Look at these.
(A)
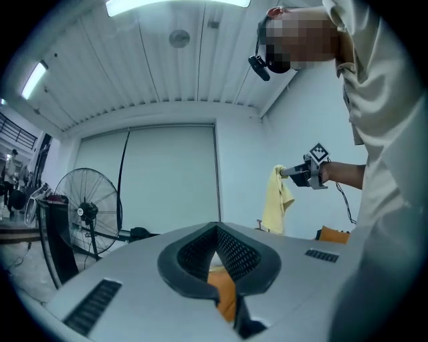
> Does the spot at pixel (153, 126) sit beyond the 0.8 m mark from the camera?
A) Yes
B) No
A)
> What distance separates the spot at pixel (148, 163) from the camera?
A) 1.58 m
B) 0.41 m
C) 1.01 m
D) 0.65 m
A)
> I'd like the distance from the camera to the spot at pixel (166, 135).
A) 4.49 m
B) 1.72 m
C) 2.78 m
B)
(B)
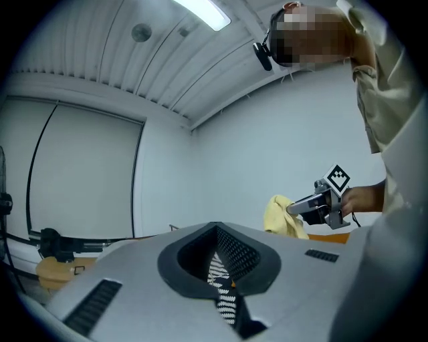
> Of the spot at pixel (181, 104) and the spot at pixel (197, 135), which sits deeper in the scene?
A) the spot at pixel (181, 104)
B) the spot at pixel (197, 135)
B)
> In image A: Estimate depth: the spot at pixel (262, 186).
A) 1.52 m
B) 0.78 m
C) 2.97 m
A)
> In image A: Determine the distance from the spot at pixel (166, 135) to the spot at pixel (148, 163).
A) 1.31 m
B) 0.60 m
B)
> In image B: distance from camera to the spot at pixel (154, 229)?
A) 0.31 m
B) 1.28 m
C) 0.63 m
B)
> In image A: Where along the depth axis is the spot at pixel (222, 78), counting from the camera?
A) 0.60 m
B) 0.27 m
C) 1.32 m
C)
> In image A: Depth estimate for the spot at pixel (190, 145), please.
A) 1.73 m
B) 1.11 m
A)
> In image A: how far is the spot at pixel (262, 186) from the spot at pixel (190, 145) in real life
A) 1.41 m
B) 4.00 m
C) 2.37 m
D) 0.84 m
A)
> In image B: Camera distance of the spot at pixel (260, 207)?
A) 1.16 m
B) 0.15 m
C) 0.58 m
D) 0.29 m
A)
